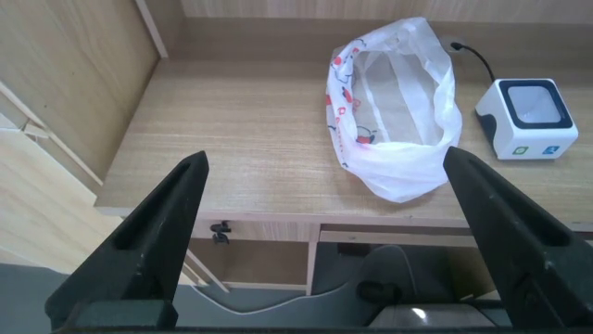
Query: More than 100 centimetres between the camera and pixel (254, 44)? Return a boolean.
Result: false
